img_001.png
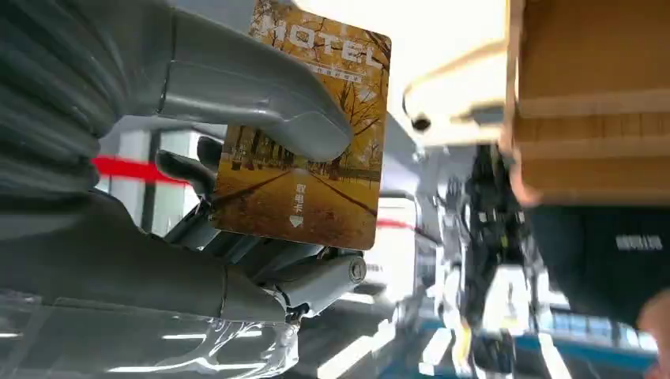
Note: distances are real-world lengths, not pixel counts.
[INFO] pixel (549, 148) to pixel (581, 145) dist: 1.3 cm
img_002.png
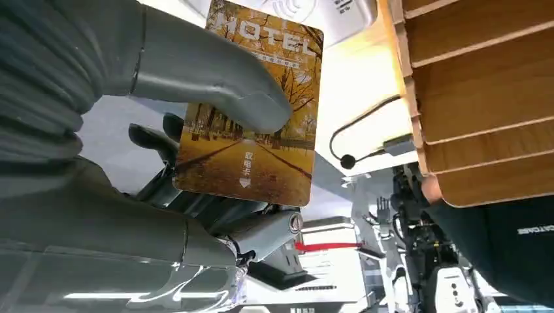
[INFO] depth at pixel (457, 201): 20.0 cm
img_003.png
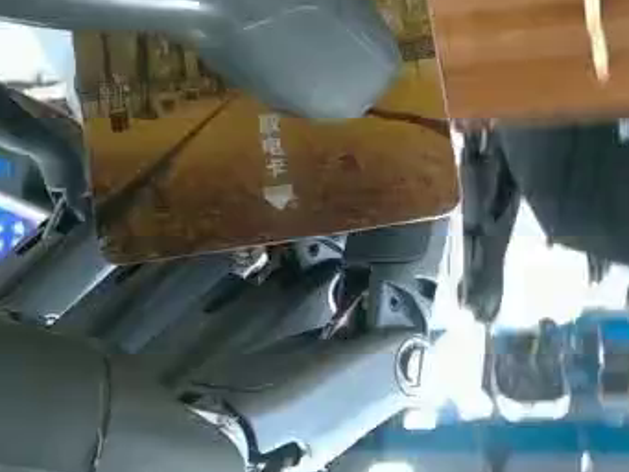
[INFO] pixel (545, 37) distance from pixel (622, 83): 3.0 cm
